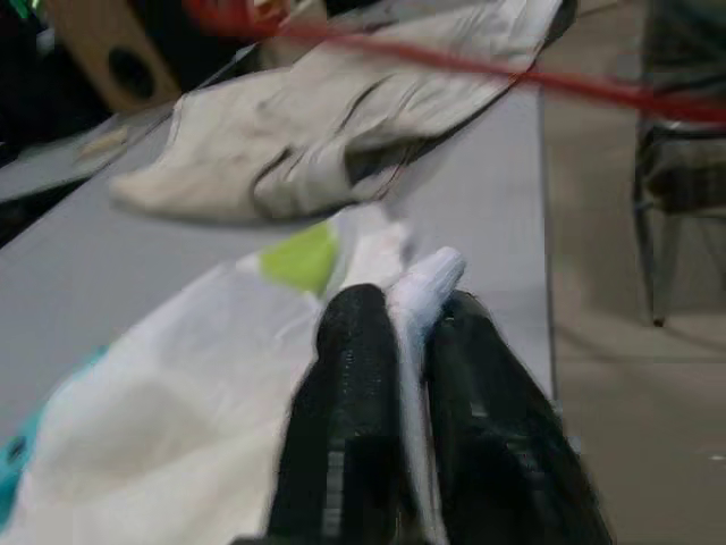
| lens-to-spot at (495, 45) distance | 48 centimeters. |
| depth to the spot at (372, 182) | 37 centimeters. |
| farther target (the spot at (141, 128), the spot at (432, 353)) | The spot at (141, 128). |
| sensor-to-spot at (319, 127) distance | 47 centimeters. |
| the spot at (103, 161) distance from viewpoint | 80 centimeters. |
| range to the spot at (465, 186) | 34 centimeters. |
| distance between the spot at (319, 127) and the spot at (141, 128) | 59 centimeters. |
